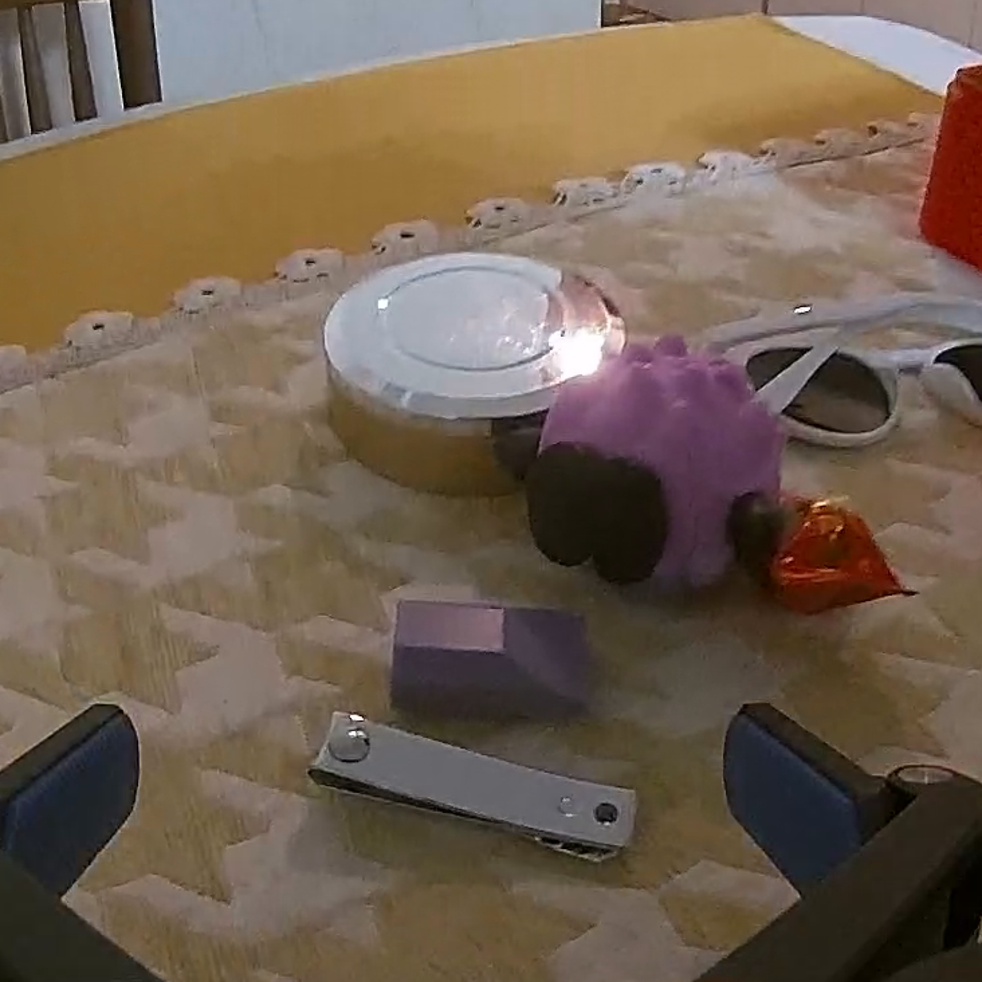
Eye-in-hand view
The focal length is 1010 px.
How big is the purple block at 460,658 along its longest side? In cm, please. Number only.
3.8

I want to know how far the patterned cream cloth at 156,530 is from the purple block at 460,658. In cm, please. Number only.
8.7

What's the grasp width for the purple block at 460,658? In cm, please. Number only.
2.2

